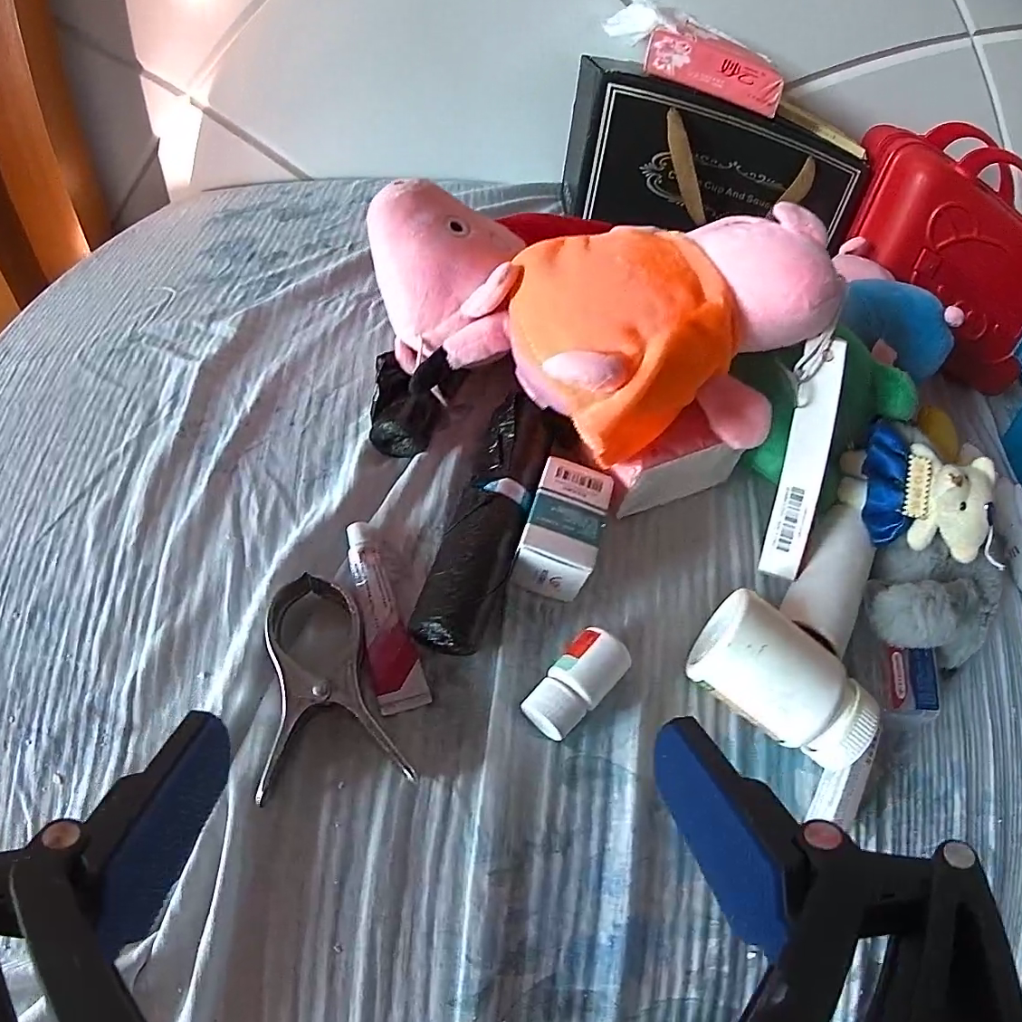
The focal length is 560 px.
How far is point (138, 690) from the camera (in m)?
0.254
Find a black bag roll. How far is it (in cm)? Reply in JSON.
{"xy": [475, 558], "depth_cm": 26.0}
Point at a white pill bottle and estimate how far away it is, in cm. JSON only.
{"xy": [783, 676], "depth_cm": 21.5}
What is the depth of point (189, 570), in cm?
28.8
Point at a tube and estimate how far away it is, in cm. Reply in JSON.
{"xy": [385, 622], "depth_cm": 26.6}
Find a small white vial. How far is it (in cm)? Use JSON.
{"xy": [575, 682], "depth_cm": 23.9}
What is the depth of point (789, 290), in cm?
19.3
